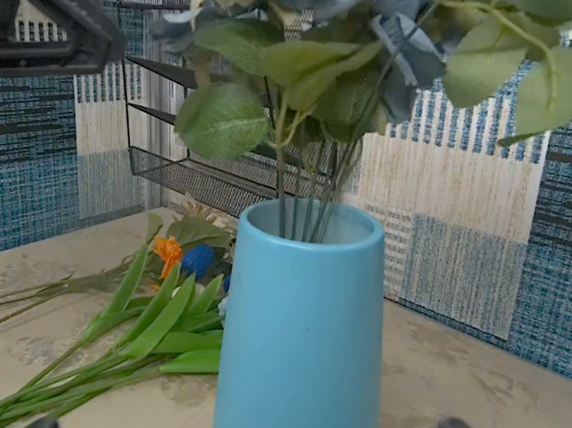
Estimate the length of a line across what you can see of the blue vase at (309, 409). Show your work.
Physical span ≈ 8.1 cm
Edge pixels: (216, 404), (379, 414)
Apparent span = sqrt((379 - 216)^2 + (414 - 404)^2) = 163 px
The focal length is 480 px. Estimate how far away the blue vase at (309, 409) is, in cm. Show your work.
Distance = focal length * physical span / apparent span = 480 * 8.1 / 163 = 23.9 cm
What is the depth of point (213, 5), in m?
0.191
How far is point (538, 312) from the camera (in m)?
0.535
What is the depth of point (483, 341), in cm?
53.9
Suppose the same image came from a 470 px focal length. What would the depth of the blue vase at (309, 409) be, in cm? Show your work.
Distance = focal length * physical span / apparent span = 470 * 8.1 / 163 = 23.4 cm
